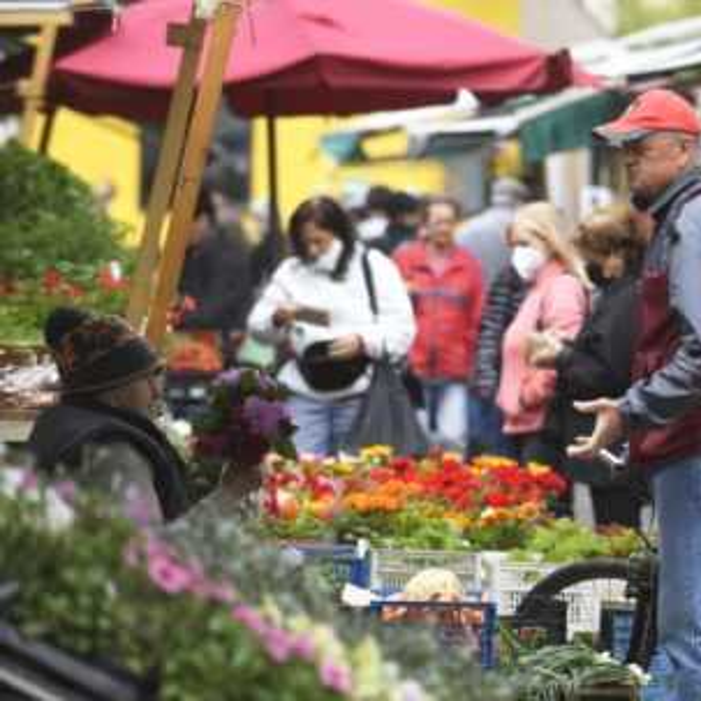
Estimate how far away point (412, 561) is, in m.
15.04
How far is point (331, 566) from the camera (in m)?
14.61
